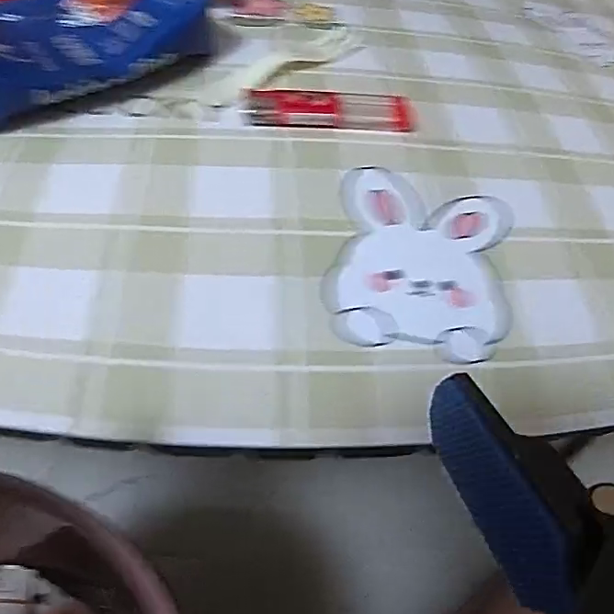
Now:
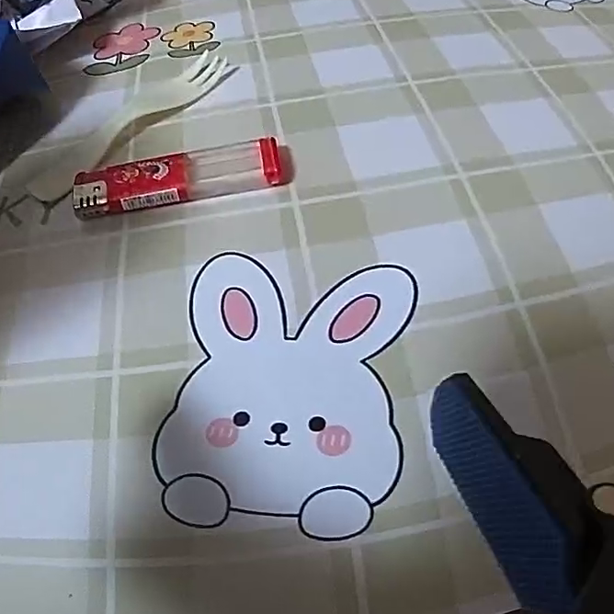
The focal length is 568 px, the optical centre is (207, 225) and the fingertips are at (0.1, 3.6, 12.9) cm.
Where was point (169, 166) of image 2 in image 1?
[326, 99]
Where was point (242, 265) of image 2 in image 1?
[384, 176]
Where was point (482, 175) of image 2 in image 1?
[547, 157]
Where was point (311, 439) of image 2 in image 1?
[444, 295]
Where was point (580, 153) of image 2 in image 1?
[612, 160]
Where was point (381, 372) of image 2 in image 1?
[491, 261]
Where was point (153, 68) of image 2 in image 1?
[291, 30]
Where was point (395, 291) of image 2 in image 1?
[493, 214]
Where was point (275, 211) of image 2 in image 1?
[403, 148]
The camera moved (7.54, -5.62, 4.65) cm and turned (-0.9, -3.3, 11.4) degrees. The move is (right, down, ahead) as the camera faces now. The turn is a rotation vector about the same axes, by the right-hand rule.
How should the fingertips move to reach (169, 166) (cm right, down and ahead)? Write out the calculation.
In image 1: (326, 99)
Lens distortion: small
With the camera's turn undone = (326, 99) rotated by (0.9, 3.3, -11.4) degrees = (332, 63)
Disparity in x = 332 - 169 = 163 px
Pixels from centre = 332 - 207 = 125 px
Depth = (focal length * move right - pixels from centre * move ahead) / disparity = (568 * 7.54 - 125 * 4.65) / 163 = (4282.72 - 581.25) / 163 = 3701.47 / 163 = 22.7 cm
Right of the camera = (x - centre x) * depth / focal length = (169 - 207) * 22.7 / 568 = -1.5 cm
Down from the camera = (y - centre y) * depth / focal length = (166 - 225) * 22.7 / 568 = -2.4 cm
Offset = (right, down, depth) - fingertips = (-1.5, -2.4, 22.7) - (0.1, 3.6, 12.9) = (-1.6, -6.0, 9.8) cm
Is that point where the fingertips would close? no
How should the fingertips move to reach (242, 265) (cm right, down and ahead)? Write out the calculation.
In image 1: (384, 176)
Lens distortion: small
With the camera's turn undone = (384, 176) rotated by (0.9, 3.3, -11.4) degrees = (406, 128)
Disparity in x = 406 - 242 = 164 px
Pixels from centre = 406 - 207 = 199 px
Depth = (focal length * move right - pixels from centre * move ahead) / disparity = (568 * 7.54 - 199 * 4.65) / 164 = (4282.72 - 925.35) / 164 = 3357.37 / 164 = 20.5 cm
Right of the camera = (x - centre x) * depth / focal length = (242 - 207) * 20.5 / 568 = 1.3 cm
Down from the camera = (y - centre y) * depth / focal length = (265 - 225) * 20.5 / 568 = 1.4 cm
Offset = (right, down, depth) - fingertips = (1.3, 1.4, 20.5) - (0.1, 3.6, 12.9) = (1.2, -2.2, 7.6) cm
Is that point where the fingertips would close? no
